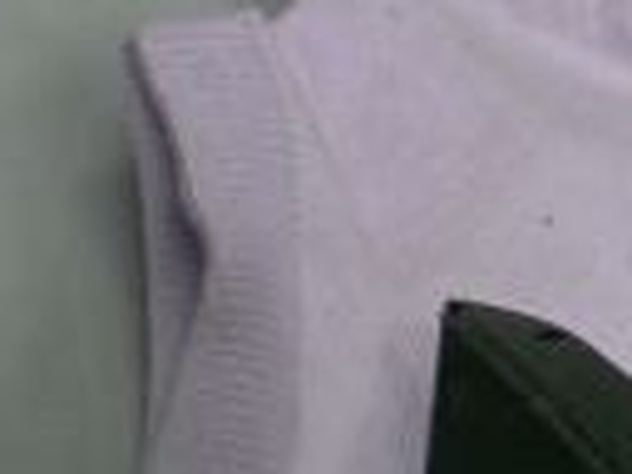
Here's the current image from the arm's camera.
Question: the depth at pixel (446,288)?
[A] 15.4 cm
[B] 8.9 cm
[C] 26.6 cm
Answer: A

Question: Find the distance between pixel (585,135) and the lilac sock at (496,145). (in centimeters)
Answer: 1.8 cm.

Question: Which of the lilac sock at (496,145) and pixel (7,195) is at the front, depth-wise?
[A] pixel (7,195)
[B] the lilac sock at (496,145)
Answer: A

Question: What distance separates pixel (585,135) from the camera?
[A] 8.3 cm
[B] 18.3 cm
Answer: B

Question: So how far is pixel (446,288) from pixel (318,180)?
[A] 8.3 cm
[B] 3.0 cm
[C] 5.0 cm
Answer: B

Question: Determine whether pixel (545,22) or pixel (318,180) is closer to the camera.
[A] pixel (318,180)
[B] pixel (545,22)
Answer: A

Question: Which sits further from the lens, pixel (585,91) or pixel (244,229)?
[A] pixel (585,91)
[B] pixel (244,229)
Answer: A

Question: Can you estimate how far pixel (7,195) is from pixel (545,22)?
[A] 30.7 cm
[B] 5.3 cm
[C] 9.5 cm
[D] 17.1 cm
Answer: C

